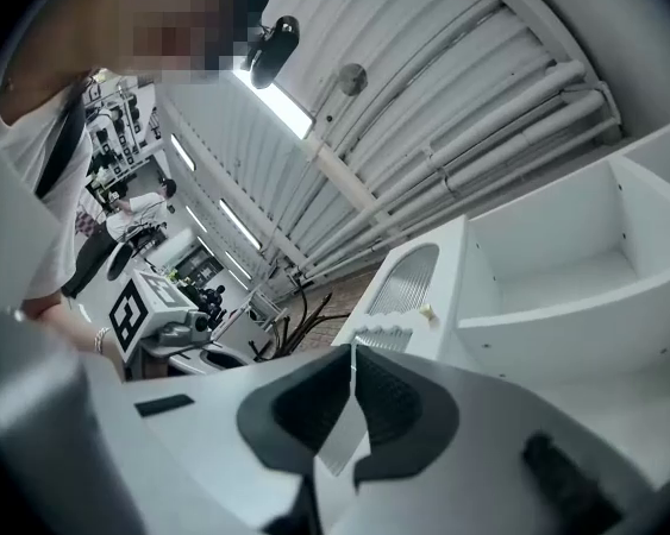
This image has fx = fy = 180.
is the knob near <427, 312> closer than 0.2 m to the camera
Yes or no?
no
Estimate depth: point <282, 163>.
2.10 m
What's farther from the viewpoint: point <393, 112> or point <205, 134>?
point <205, 134>
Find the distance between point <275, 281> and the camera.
4.74 m
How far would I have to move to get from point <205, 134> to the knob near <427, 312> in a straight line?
4.52 m
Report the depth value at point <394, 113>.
1.04 m
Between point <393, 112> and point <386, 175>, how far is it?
0.54 m
